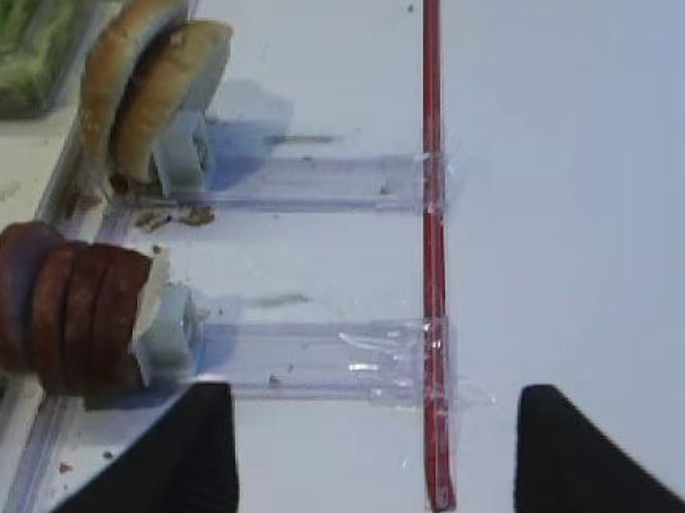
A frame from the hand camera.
Question: What's the depth of the spot at pixel (x=108, y=48) in this frame?
1) 34.4 centimeters
2) 60.4 centimeters
3) 19.6 centimeters
4) 11.2 centimeters
Answer: 1

Question: Distance of the spot at pixel (x=303, y=106) from the lens?
1) 82.1 centimeters
2) 45.9 centimeters
Answer: 2

Question: does the spot at pixel (x=583, y=52) sit closer to the lens than the spot at pixel (x=376, y=404) does
1) No
2) Yes
Answer: 1

Question: In this picture, how far from the camera is the spot at pixel (x=308, y=90)?
1) 72.2 centimeters
2) 111.3 centimeters
3) 171.7 centimeters
4) 46.8 centimeters
Answer: 4

Question: What's the straight distance from the spot at pixel (x=376, y=404) over to the spot at pixel (x=556, y=360)?
1) 1.5 centimeters
2) 2.6 centimeters
3) 4.7 centimeters
4) 8.3 centimeters
Answer: 4

Question: Depth to the spot at pixel (x=677, y=463), please.
1) 31.3 centimeters
2) 22.0 centimeters
Answer: 1

Question: What's the distance from my viewpoint to the spot at pixel (x=556, y=360)?
1) 20.3 centimeters
2) 34.4 centimeters
Answer: 2

